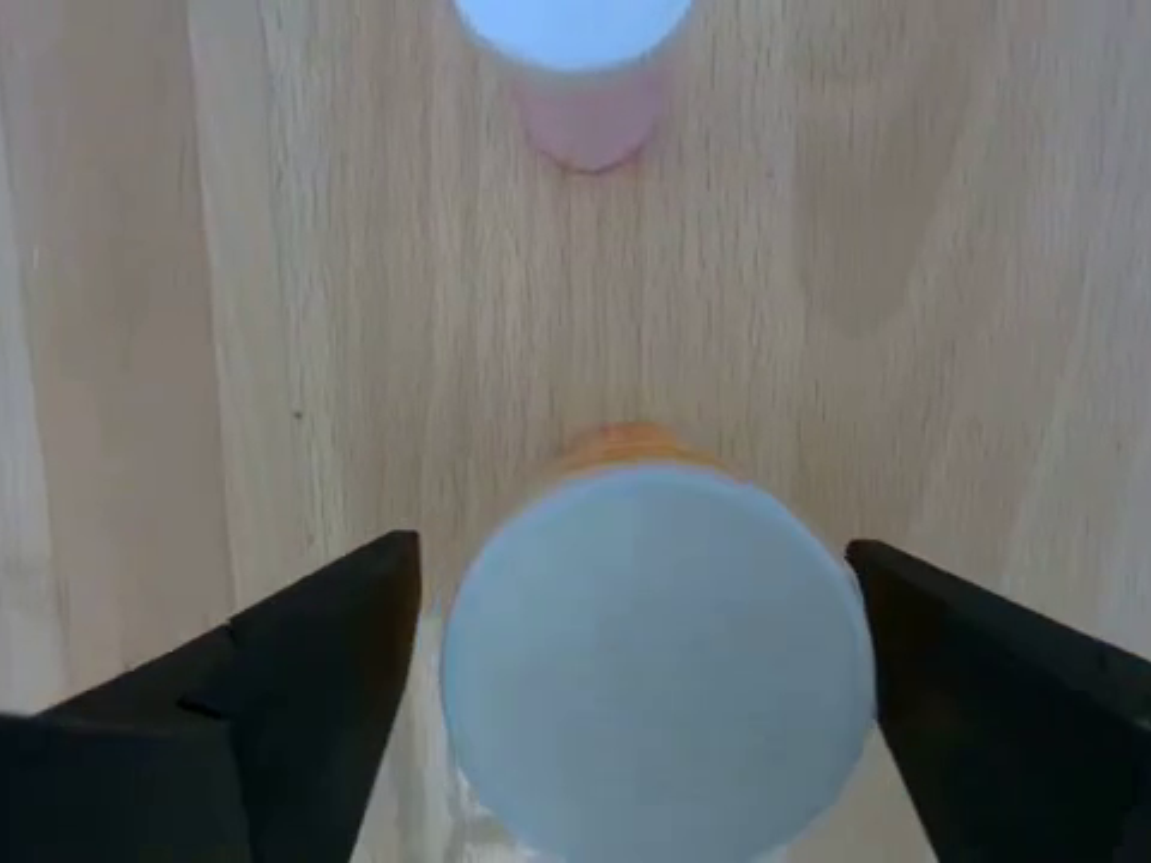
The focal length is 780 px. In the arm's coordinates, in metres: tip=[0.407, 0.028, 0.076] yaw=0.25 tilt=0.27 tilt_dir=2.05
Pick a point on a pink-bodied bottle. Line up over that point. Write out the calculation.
Pink-bodied bottle: at (581, 51)
Spot straight below the gripper: (634, 575)
Error right in the image ≈ -0.006 m
Error up in the image ≈ 0.060 m
Image right, in the arm's axes = (cos(yaw), sin(yaw)) = (cos(0.25), sin(0.25)) = (0.969, 0.247)
Image up, in the arm's axes = (-sin(yaw), cos(yaw)) = (-0.247, 0.969)
Move = error right × image right + error up × image up = -0.006 × (0.969, 0.247) + 0.060 × (-0.247, 0.969) = (-0.021, 0.057) m
Goal = tip + move = (0.407, 0.028) + (-0.021, 0.057) = (0.386, 0.085) m
Length of the move = √((-0.021)² + 0.057²) = 0.061 m
Lined up to begin with (within 0.02 m)? 0.061 ≥ 0.02, so no
